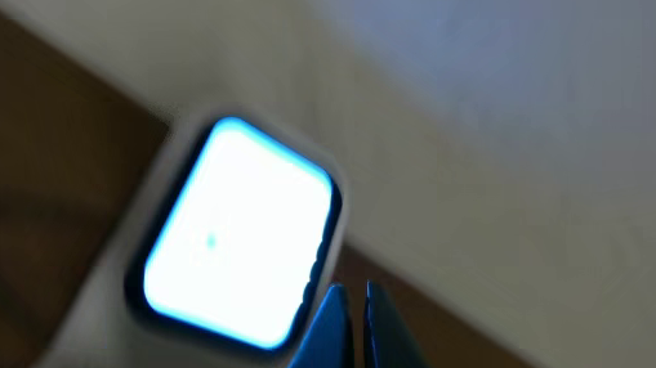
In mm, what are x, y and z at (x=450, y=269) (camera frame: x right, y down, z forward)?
(94, 65, 318)

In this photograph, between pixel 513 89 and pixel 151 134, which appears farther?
pixel 151 134

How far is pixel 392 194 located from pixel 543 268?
5.16 inches

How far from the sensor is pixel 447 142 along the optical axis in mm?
232

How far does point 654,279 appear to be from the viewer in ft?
0.941

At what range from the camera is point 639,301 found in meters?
0.308

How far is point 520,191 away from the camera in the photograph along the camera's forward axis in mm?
249

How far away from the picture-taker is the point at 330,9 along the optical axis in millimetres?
188

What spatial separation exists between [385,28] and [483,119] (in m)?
0.072

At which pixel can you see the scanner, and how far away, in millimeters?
[236, 239], 164 millimeters

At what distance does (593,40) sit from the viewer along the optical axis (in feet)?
0.576

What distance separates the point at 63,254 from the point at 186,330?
0.277 ft

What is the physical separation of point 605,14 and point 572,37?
1.5 cm

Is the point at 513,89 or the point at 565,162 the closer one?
the point at 513,89

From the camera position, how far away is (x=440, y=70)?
0.200 meters

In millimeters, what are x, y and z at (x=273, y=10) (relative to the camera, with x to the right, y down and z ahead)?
(-25, -81, 194)

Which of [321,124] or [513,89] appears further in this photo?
[321,124]

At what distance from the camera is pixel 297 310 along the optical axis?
17.3 cm
